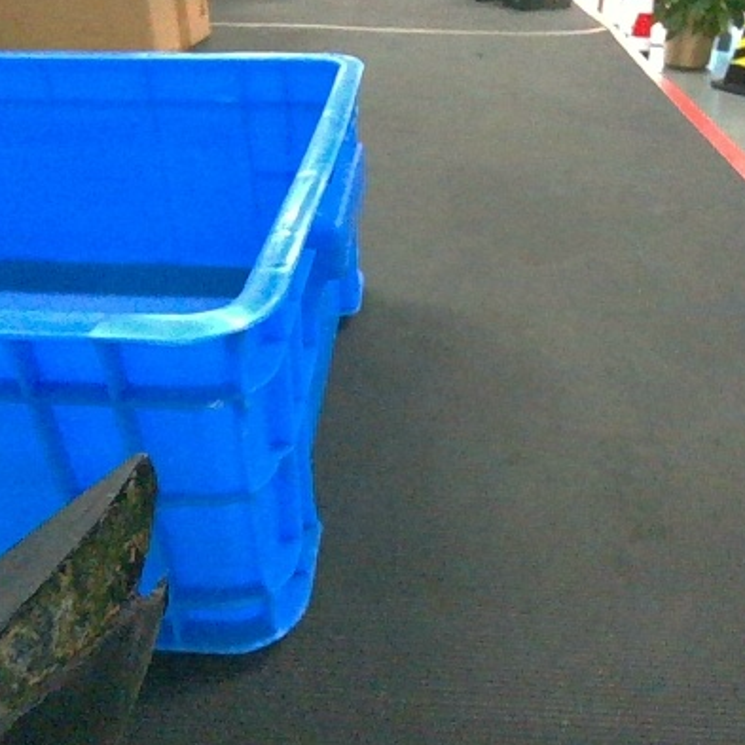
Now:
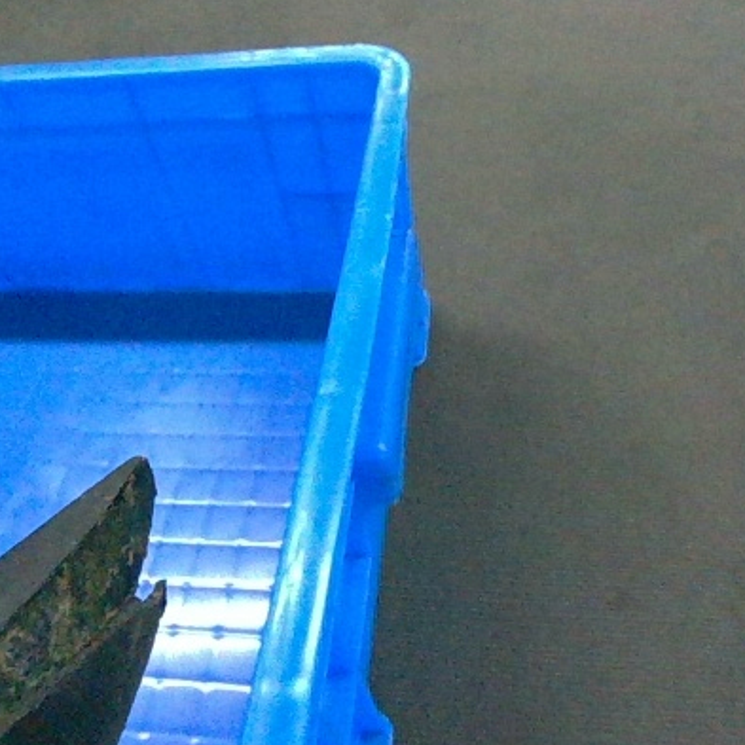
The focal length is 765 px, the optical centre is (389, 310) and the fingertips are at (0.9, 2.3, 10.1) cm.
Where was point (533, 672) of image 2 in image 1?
[441, 500]
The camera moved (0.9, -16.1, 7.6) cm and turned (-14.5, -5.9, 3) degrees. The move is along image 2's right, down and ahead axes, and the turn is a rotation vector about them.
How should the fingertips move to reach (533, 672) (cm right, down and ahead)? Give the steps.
In image 1: (441, 500)
Lens distortion: small
With the camera's turn undone = (441, 500) rotated by (14.5, 5.9, -3) degrees = (523, 299)
Disparity in y = 299 − 672 = -373 px
Pixels from centre = 299 − 310 = -11 px
Depth = (focal length × move down − pixels from centre × move ahead) ÷ disparity = (765 × (-16.1) − (-11) × 7.6) ÷ (-373) = (-12316.5 − (-83.6)) ÷ (-373) = -12232.9 ÷ (-373) = 32.8 cm
Right of the camera = (x − centre x) × depth ÷ focal length = (533 − 389) × 32.8 ÷ 765 = 6.2 cm
Down from the camera = (y − centre y) × depth ÷ focal length = (672 − 310) × 32.8 ÷ 765 = 15.5 cm
From the fingertips = (right, down, depth) − fingertips = (6.2, 15.5, 32.8) − (0.9, 2.3, 10.1) = (5.3, 13.2, 22.7) cm
Between the fingers? no
